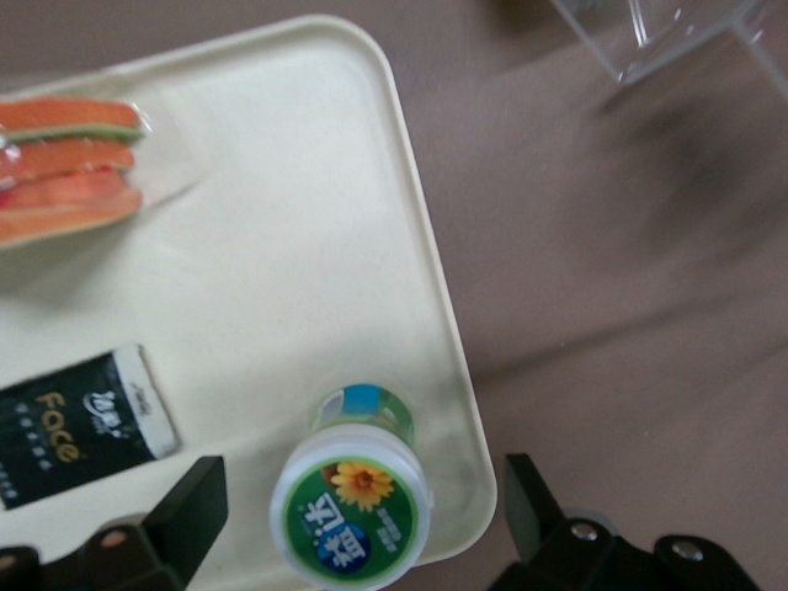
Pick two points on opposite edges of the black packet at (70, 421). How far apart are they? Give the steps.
Physical size ≈ 5.3 cm
Edges: (53, 372), (92, 482)
Size in the image = √((92 - 53)² + (482 - 372)²) = 117 px
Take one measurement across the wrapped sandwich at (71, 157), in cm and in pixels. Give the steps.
Physical size ≈ 5.5 cm
Edges: (71, 97), (71, 232)
Size in the image = 232 - 97 = 135 px
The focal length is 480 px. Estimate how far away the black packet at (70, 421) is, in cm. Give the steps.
Distance from the camera = focal length × physical size / size in the image = 480 × 5.3 / 117 = 21.7 cm
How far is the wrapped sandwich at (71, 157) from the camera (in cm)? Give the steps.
Distance from the camera = focal length × physical size / size in the image = 480 × 5.5 / 135 = 19.6 cm
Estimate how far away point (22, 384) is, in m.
0.21
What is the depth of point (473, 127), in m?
0.23
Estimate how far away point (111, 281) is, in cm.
23.1
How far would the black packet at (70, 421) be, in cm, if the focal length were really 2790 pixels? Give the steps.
Distance from the camera = focal length × physical size / size in the image = 2790 × 5.3 / 117 = 126.4 cm
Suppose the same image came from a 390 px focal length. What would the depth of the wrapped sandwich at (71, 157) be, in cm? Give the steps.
Distance from the camera = focal length × physical size / size in the image = 390 × 5.5 / 135 = 15.9 cm
